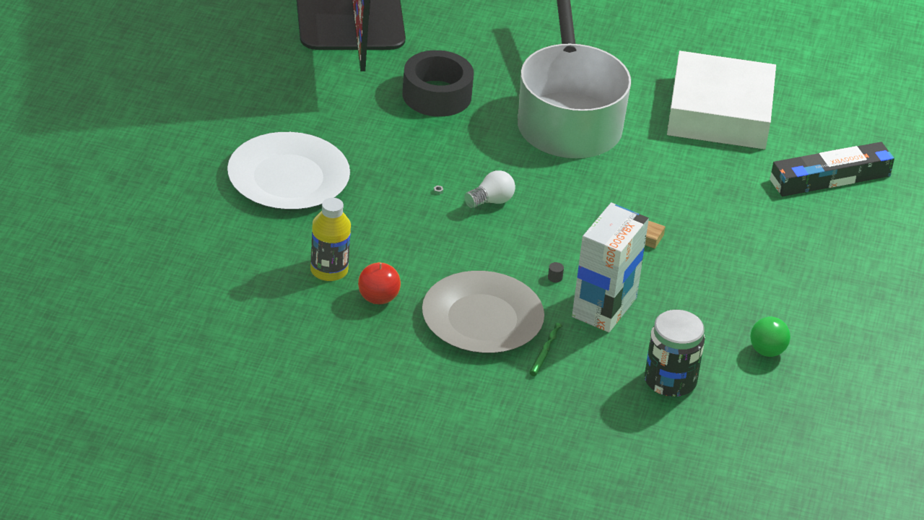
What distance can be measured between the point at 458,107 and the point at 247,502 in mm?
907

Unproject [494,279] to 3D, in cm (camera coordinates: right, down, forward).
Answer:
(4.7, 2.9, 398.1)

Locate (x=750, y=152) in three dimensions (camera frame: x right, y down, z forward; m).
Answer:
(0.449, -0.167, 4.273)

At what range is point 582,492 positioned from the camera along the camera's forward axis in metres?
3.685

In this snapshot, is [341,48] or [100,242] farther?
[341,48]

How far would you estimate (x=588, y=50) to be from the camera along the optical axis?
4.295m

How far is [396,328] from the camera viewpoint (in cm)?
390.7

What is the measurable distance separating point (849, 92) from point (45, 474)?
1.511 m

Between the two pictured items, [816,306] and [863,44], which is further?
[863,44]

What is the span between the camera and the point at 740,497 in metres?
3.700

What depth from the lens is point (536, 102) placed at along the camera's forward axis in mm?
4190

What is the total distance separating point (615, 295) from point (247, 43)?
0.853 metres

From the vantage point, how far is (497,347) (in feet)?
12.704

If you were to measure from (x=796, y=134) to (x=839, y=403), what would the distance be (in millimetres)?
609

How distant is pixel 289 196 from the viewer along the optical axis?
410.6cm

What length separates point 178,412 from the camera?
3.745 m

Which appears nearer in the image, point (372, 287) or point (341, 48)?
point (372, 287)
